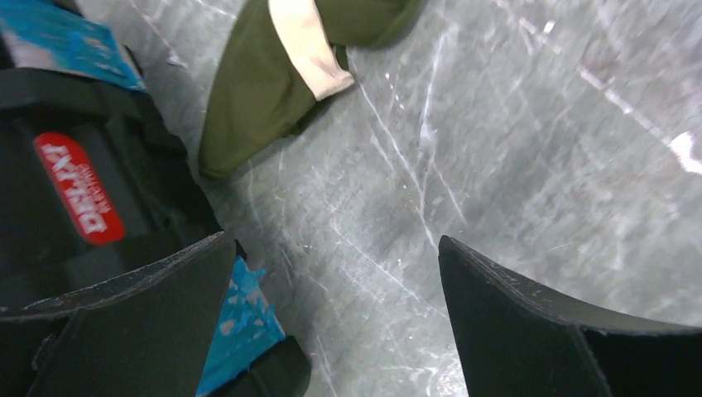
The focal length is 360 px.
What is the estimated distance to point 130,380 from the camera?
0.080 meters

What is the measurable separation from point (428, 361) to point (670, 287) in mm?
183

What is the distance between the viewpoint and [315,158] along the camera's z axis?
1.050ft

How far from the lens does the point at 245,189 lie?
0.338 meters

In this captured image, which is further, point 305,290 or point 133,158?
point 305,290

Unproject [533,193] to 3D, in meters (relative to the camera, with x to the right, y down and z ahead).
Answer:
(0.142, -0.005, 0.275)

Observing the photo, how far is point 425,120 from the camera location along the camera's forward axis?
11.65 inches

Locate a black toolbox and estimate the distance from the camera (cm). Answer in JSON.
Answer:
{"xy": [74, 190], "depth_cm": 20.4}

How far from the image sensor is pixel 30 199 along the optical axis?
186 mm

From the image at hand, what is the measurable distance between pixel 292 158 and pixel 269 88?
64 mm

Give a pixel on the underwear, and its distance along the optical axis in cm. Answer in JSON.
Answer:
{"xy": [264, 83], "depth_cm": 30.0}

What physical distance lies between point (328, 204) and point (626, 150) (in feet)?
0.764

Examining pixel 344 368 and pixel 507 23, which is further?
pixel 344 368

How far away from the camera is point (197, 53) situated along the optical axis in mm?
352

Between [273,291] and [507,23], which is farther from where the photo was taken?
[273,291]

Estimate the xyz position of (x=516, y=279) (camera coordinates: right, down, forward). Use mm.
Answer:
(45, 22, 97)

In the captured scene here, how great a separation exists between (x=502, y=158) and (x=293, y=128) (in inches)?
6.95

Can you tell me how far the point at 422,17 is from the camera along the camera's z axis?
29.7cm

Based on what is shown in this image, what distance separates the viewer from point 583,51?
266 mm
